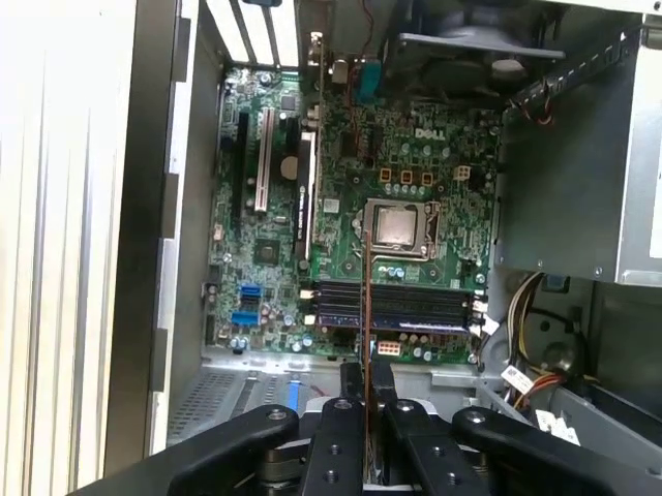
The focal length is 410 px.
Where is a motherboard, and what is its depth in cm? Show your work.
Pixel: (400, 171)
Endpoints: (213, 207), (491, 235)
Size in pixels = sqrt((491 - 213)**2 + (235 - 207)**2) = 279 px
True size ~ 24.5 cm
Depth = focal length * true size / size in pixels = 410 * 24.5 / 279 = 36.0 cm
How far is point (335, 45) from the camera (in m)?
0.299
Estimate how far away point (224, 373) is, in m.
0.352
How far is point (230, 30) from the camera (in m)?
0.292
